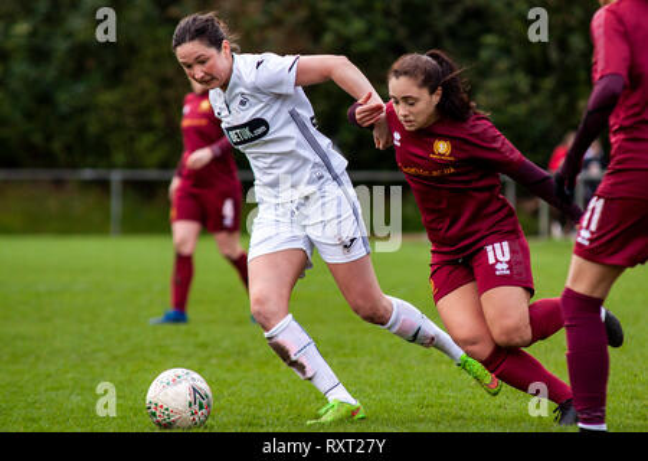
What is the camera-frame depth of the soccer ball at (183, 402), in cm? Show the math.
Edges: (145, 398), (212, 398)
Physical span across the view ≈ 31.4 cm
Span in pixels = 212 - 145 = 67 px
Focal length ≈ 1960 px
Distance from the camera = focal length * physical span / span in pixels = 1960 * 31.4 / 67 = 918.6 cm
